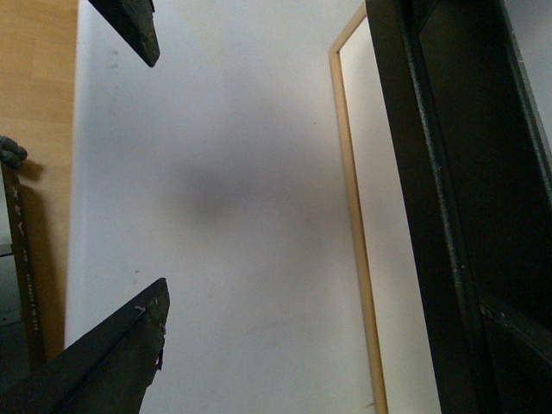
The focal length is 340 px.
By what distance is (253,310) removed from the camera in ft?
0.746

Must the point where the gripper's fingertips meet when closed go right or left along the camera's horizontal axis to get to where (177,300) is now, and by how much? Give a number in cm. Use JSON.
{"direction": "left", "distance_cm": 6.9}

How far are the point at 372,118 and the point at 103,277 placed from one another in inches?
8.11

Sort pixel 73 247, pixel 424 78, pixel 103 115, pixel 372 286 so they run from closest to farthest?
pixel 424 78
pixel 73 247
pixel 103 115
pixel 372 286

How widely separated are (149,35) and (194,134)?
107 millimetres

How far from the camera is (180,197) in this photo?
229mm

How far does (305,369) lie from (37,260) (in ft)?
2.700

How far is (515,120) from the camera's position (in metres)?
0.089

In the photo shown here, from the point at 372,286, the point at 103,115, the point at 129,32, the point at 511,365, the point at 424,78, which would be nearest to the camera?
the point at 511,365

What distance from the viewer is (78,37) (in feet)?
0.761

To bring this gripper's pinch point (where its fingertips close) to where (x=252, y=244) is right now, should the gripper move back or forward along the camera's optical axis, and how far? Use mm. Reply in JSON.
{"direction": "forward", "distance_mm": 138}

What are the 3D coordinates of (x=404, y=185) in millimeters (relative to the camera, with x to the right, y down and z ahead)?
(40, -8, 107)

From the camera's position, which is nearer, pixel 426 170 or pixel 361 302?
pixel 426 170

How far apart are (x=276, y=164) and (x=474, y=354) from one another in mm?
194

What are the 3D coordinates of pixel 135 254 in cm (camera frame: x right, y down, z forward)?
(-8.6, 2.6, 21.0)

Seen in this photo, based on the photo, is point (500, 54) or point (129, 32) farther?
point (129, 32)

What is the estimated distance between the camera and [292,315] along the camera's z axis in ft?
0.774

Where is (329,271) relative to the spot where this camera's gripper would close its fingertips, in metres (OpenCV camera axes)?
(0.032, 0.022, 0.153)

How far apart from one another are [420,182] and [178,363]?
0.175 meters

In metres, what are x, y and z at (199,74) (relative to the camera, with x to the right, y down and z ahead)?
(-0.057, -0.102, 0.255)

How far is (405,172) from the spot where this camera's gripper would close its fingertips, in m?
0.047

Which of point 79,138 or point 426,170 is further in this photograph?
point 79,138

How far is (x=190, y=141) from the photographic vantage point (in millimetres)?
241

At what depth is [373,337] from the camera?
243 millimetres

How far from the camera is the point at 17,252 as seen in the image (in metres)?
0.735

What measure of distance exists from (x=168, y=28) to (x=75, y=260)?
178mm

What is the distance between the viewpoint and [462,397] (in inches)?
3.55
